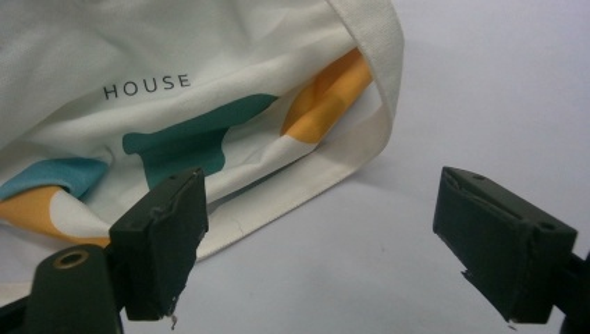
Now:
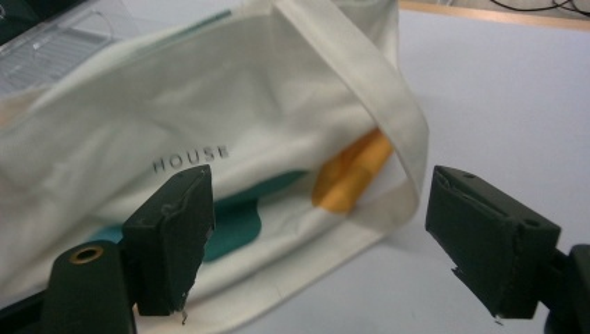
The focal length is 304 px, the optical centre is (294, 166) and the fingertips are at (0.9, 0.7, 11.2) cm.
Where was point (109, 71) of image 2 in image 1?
out of view
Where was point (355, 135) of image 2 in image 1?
[329, 57]
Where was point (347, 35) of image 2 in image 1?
out of view
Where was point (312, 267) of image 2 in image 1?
[277, 201]
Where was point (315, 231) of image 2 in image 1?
[280, 161]
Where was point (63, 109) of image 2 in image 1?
out of view
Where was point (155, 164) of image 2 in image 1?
[106, 91]
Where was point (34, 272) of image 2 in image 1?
out of view
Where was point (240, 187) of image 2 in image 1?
[199, 110]
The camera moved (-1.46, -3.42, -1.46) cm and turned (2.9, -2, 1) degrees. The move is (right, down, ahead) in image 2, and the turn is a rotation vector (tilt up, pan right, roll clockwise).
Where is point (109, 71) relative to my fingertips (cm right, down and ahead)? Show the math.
Match in image 1: out of view, so can't triangulate
Depth by eye ≈ 15.8 cm
Right of the camera = (x - centre x) * depth / focal length = (109 - 294) * 15.8 / 304 = -9.6 cm
Down from the camera = (y - centre y) * depth / focal length = (71 - 166) * 15.8 / 304 = -4.9 cm
From the fingertips = (right, down, depth) - fingertips = (-9.6, -4.9, 15.8) - (0.9, 0.7, 11.2) = (-10.5, -5.6, 4.6) cm
Between the fingers? no
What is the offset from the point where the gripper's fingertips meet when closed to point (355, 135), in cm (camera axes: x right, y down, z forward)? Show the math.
Match in image 1: (329, 57)
Lens distortion: small
Without the rotation = (329, 57) rotated by (-2.9, 2, -1) degrees = (337, 73)
Parallax in y = 73 - 135 = -62 px
Pixels from centre = 73 - 166 = -93 px
Depth = (focal length * move down - pixels from centre * move ahead) / parallax = (304 * (-3.42) - (-93) * (-1.46)) / (-62) = (-1039.68 - 135.78) / (-62) = -1175.46 / (-62) = 19.0 cm
Right of the camera = (x - centre x) * depth / focal length = (355 - 294) * 19.0 / 304 = 3.8 cm
Down from the camera = (y - centre y) * depth / focal length = (135 - 166) * 19.0 / 304 = -1.9 cm
From the fingertips = (right, down, depth) - fingertips = (3.8, -1.9, 19.0) - (0.9, 0.7, 11.2) = (2.9, -2.6, 7.8) cm
Between the fingers? no
